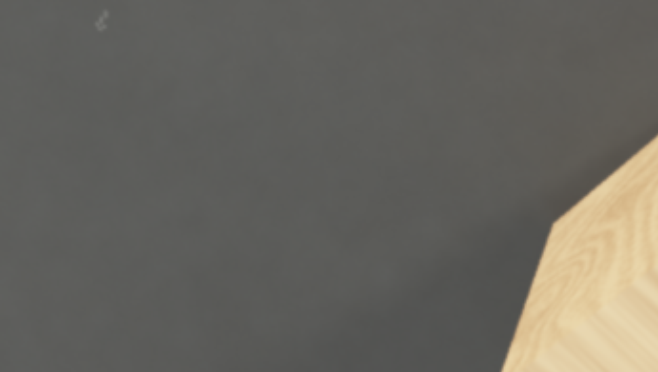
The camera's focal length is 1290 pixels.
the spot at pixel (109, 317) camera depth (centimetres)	20.8
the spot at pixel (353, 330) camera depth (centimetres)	19.5
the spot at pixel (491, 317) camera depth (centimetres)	18.6
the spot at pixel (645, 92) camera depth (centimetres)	16.3
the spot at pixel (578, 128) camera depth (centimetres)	16.8
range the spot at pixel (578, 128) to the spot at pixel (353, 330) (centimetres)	4.9
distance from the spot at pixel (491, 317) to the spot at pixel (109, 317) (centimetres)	6.1
